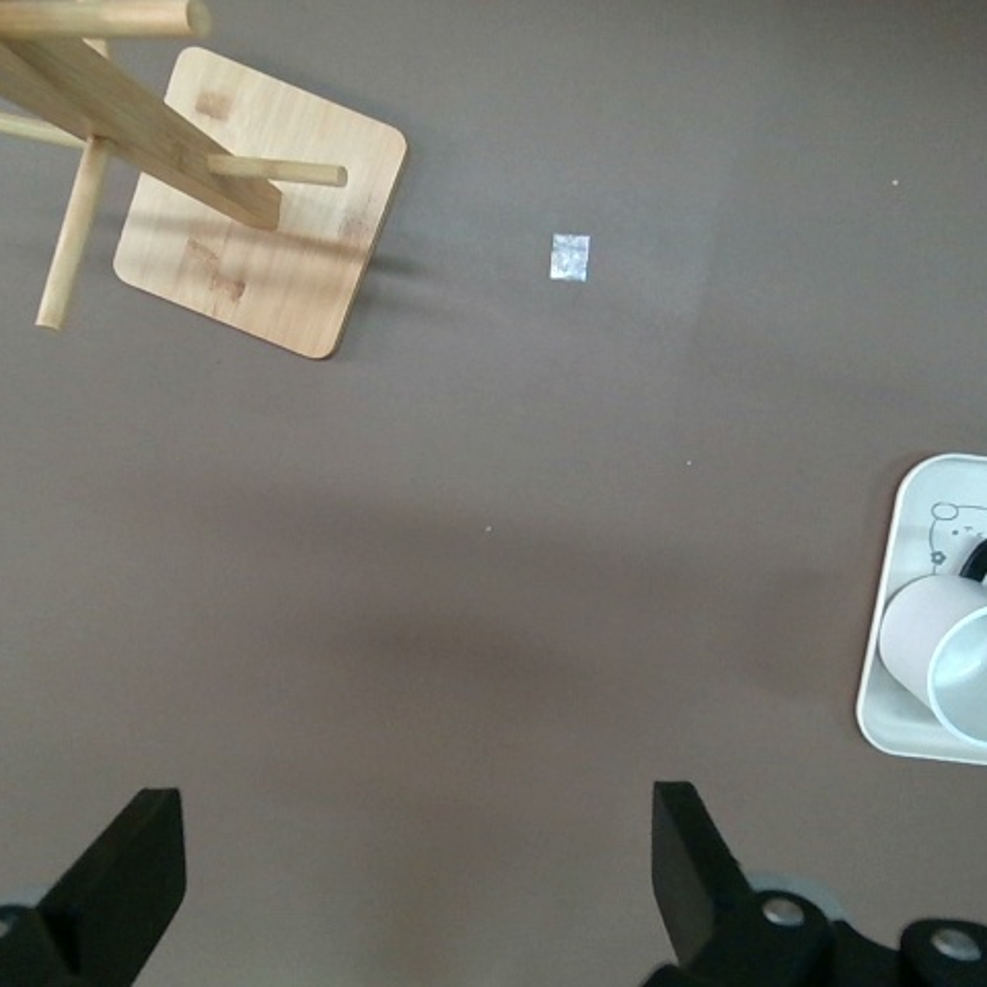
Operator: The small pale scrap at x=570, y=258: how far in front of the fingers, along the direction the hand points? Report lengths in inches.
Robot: 15.3
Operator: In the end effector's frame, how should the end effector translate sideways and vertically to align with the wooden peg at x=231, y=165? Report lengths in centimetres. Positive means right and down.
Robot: [-11.1, -21.0]
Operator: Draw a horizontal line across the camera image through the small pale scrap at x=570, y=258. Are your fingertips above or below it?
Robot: below
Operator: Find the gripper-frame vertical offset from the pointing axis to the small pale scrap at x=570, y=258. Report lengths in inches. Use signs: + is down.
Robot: -7.6
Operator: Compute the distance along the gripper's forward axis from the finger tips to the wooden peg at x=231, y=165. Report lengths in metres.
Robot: 0.251
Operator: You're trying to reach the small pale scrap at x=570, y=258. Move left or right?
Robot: right
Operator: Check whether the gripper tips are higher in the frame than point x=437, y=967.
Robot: yes
